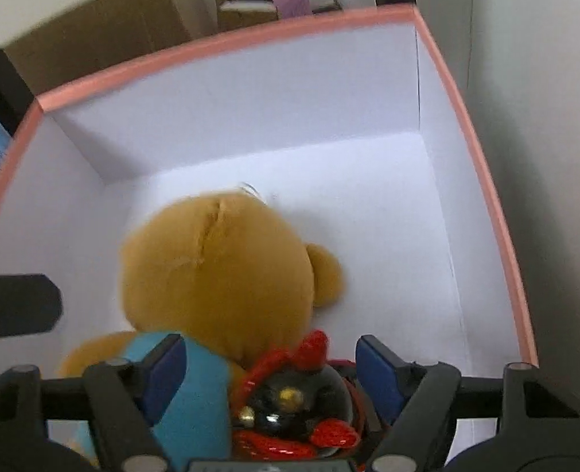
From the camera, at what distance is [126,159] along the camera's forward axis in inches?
12.99

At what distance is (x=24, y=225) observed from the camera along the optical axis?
257mm

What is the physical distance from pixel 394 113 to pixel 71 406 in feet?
0.923

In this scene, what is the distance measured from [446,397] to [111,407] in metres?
0.068

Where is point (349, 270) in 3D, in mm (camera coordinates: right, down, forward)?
(37, 21, 263)

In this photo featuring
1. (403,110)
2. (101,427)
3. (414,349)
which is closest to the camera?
(101,427)

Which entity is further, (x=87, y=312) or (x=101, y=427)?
(x=87, y=312)

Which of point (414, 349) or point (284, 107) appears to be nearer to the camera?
point (414, 349)

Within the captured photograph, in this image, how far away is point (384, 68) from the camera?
0.269 m

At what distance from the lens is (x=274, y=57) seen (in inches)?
10.51

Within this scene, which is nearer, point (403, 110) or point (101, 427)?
point (101, 427)

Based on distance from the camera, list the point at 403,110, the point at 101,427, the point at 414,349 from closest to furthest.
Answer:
the point at 101,427 → the point at 414,349 → the point at 403,110

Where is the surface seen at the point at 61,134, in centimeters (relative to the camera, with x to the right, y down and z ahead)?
(-18.0, -8.3, 29.7)

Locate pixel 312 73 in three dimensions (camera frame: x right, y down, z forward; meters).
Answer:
(0.016, -0.111, 0.277)

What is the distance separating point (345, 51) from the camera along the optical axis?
0.262 m

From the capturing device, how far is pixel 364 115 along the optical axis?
0.987ft

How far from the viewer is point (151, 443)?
0.207ft

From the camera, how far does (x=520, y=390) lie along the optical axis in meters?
0.077

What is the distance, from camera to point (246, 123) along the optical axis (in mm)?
311

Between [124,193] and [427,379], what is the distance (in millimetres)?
308

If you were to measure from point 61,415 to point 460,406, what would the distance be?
91 mm

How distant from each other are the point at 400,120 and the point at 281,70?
0.095m

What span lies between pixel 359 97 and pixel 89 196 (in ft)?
0.743
